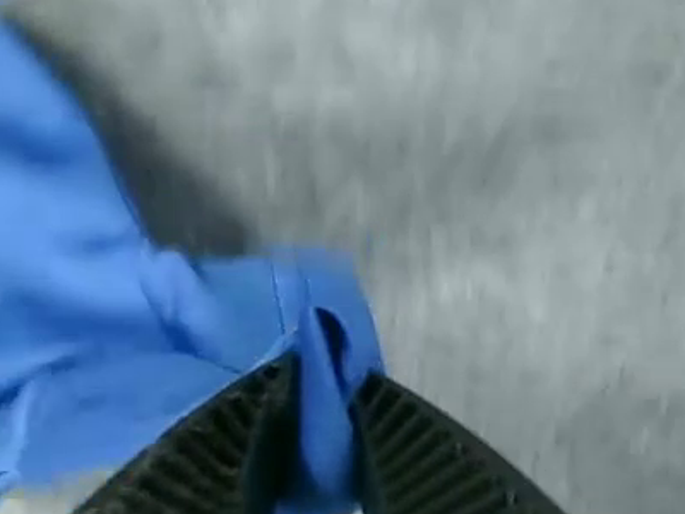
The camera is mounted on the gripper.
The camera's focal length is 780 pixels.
[request] Let me know the depth of point column 252, row 60. (in cm) Just the number.
[reply] 25.2
[request] Depth to point column 449, row 322, please. (in cm) Just the number.
[reply] 26.4
[request] Is point column 166, row 125 in excess of 20 centimetres from the lens? True or false?
[reply] true
[request] Please report the distance between the lens and point column 202, row 427. (in cm) Just the number.
[reply] 10.8
[request] Please tell me the depth of point column 221, row 204 as seen from the camera. (in cm) Just the number.
[reply] 26.1
